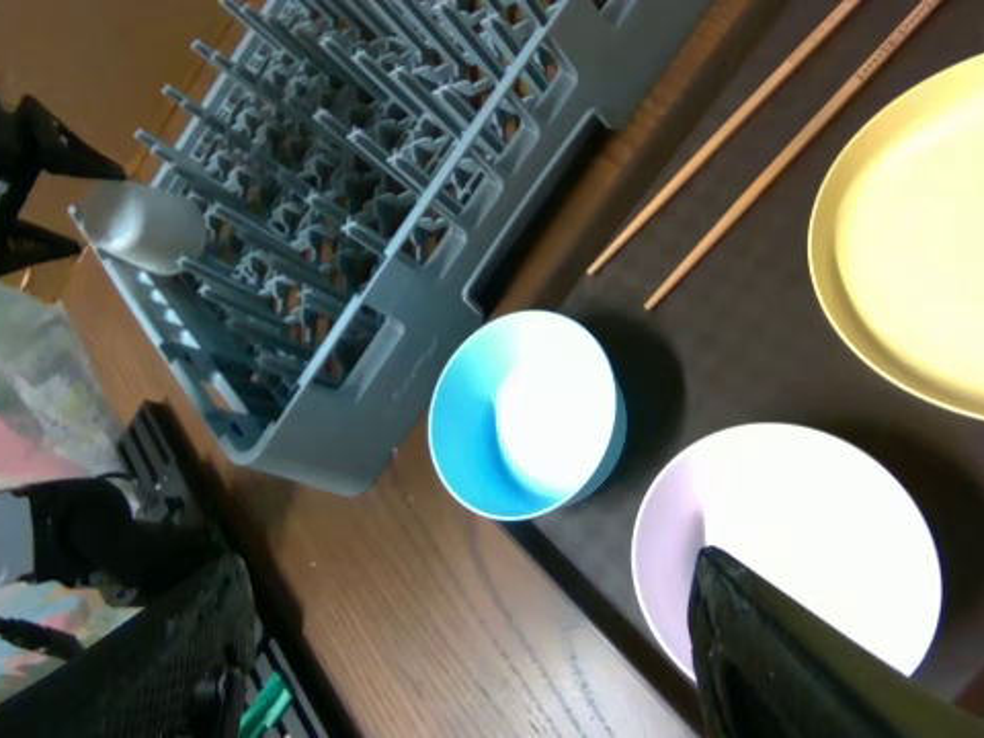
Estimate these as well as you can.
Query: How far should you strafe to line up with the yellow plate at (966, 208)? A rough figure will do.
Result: Right: 24 centimeters.
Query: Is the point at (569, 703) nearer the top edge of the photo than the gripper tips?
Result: No.
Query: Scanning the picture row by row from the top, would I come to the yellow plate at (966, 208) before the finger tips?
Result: Yes.
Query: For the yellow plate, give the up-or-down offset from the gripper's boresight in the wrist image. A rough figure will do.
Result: Up: 1 centimeter.
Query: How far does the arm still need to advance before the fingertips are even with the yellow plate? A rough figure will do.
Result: 25 centimeters.
